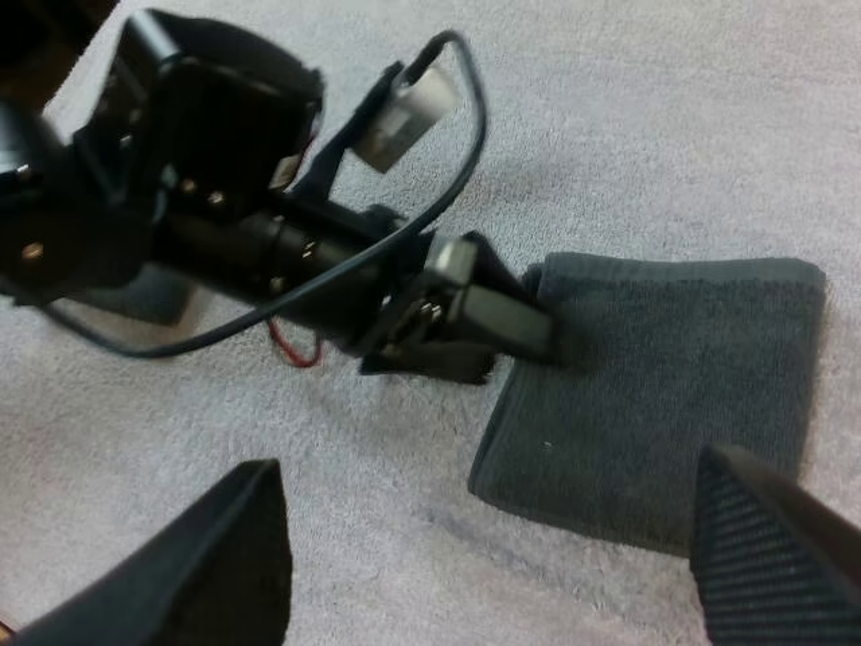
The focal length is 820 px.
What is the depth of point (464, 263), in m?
0.34
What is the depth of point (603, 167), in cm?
47.9
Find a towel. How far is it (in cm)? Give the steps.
Location: (671, 390)
Edges: (620, 542), (679, 262)
Size in the image = sqrt((679 - 620)^2 + (542 - 262)^2) = 286 px
Real size ≈ 15.1 cm
Depth = focal length * real size / size in the image = 820 * 15.1 / 286 = 43.3 cm
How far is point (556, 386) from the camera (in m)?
0.43
